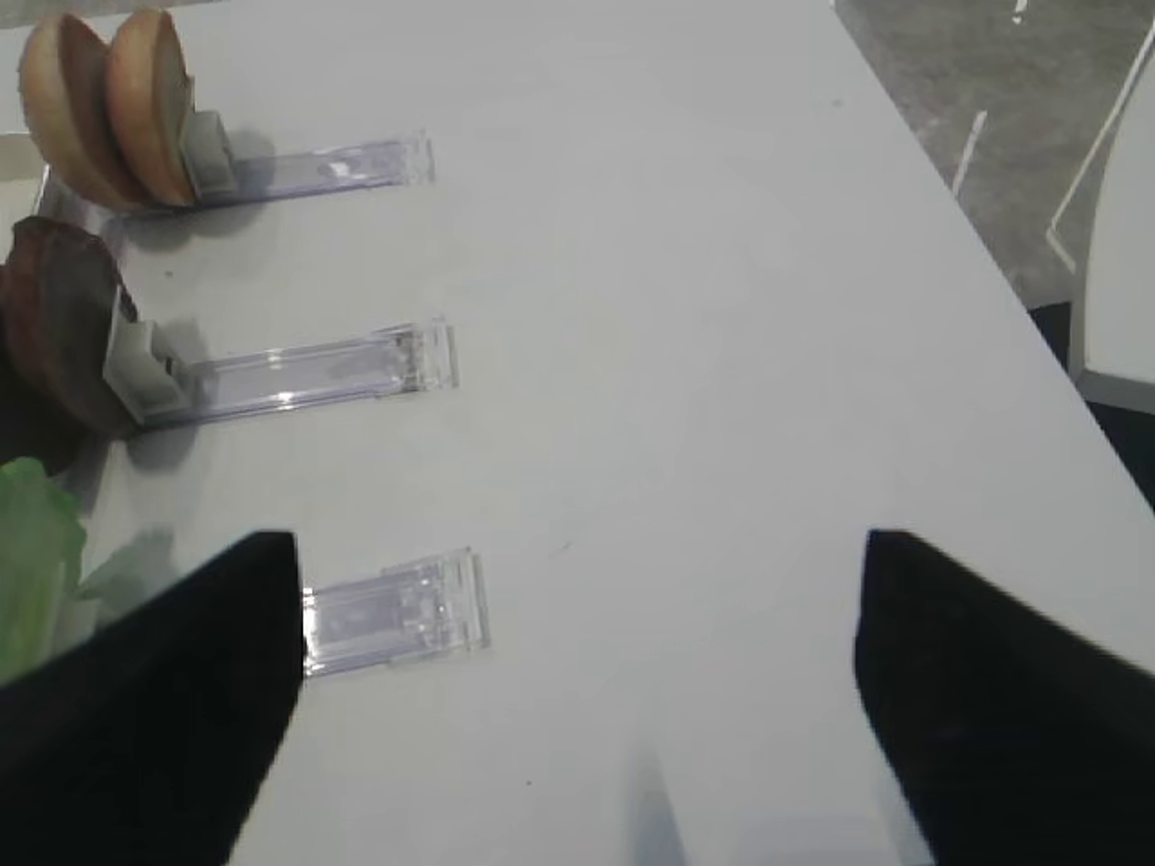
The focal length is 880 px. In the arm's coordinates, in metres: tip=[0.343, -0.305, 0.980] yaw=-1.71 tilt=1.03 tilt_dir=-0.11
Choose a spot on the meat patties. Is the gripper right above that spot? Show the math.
Meat patties: at (53, 325)
Spot straight below the gripper: (609, 865)
Gap right in the image ≈ -0.201 m
Gap up in the image ≈ 0.170 m
Image right, in the arm's axes = (cos(yaw), sin(yaw)) = (cos(-1.71), sin(-1.71)) = (-0.139, -0.990)
Image up, in the arm's axes = (-sin(yaw), cos(yaw)) = (0.990, -0.139)
Move = gap right × image right + gap up × image up = -0.201 × (-0.139, -0.990) + 0.170 × (0.990, -0.139) = (0.196, 0.175) m
New position = tip + move = (0.343, -0.305) + (0.196, 0.175) = (0.539, -0.130) m
Distance to move = √(0.196² + 0.175²) = 0.263 m
Lined up (within 0.02 m)? 0.263 ≥ 0.02, so no
